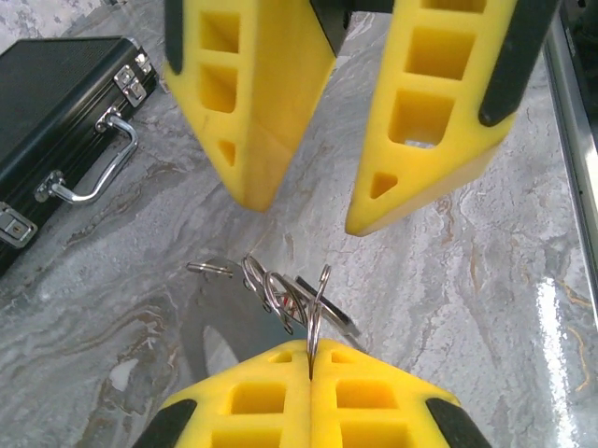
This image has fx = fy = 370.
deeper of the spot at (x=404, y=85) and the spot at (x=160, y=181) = spot at (x=160, y=181)
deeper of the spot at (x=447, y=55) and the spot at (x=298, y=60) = spot at (x=298, y=60)
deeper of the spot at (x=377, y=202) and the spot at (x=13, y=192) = spot at (x=13, y=192)
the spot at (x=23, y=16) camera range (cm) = 58.6
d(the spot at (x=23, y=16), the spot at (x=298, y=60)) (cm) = 72.3
